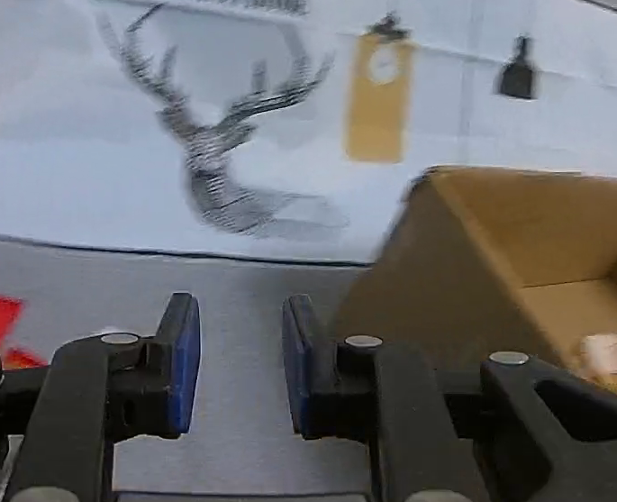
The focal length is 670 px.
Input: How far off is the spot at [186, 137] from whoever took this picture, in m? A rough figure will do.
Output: 0.51m
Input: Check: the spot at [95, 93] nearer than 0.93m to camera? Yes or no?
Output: yes
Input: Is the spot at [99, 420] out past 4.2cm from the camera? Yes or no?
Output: yes
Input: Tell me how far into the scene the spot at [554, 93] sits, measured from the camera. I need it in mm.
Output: 668mm
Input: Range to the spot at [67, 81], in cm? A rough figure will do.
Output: 45cm
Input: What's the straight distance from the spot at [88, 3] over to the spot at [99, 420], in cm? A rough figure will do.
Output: 44cm
